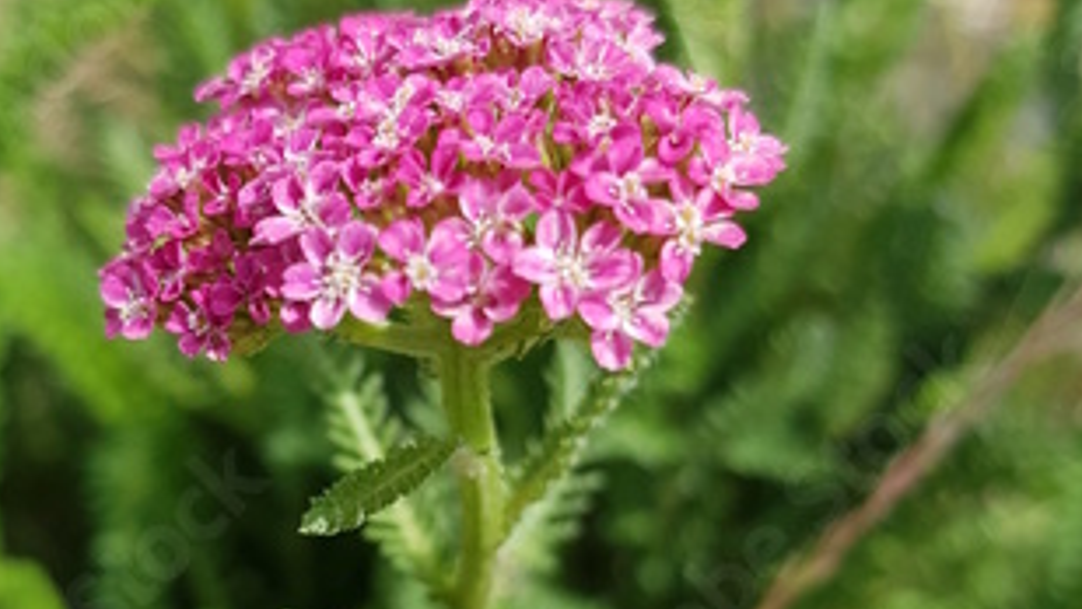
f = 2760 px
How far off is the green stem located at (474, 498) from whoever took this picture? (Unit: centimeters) That's 30.5 cm.
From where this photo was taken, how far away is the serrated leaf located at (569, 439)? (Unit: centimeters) I'd say 29.6 cm.
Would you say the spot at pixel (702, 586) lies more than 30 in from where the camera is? No.
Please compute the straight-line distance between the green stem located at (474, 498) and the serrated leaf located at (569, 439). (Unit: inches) Looks like 0.6 in.
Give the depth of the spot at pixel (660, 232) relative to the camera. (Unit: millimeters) 283 mm from the camera.
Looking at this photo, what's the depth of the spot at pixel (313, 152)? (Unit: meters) That's 0.287 m.
